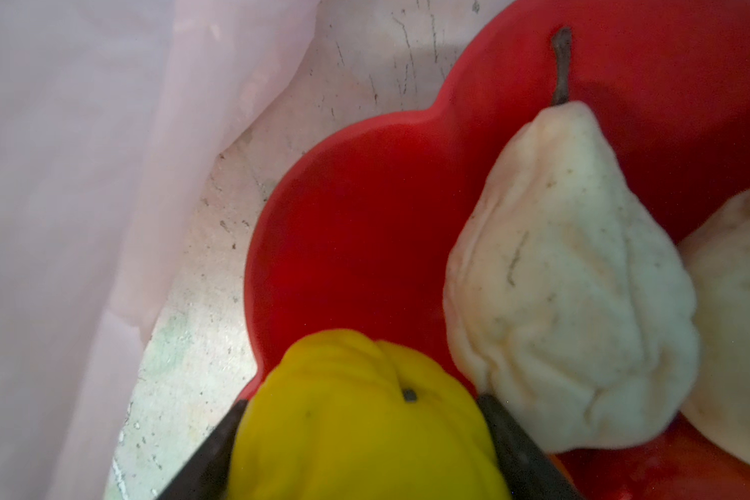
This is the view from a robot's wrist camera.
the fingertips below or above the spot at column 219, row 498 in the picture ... above
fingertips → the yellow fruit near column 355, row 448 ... 1.2 in
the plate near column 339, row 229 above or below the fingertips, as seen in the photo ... above
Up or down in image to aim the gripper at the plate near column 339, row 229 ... up
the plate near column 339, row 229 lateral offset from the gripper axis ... left 0.2 in
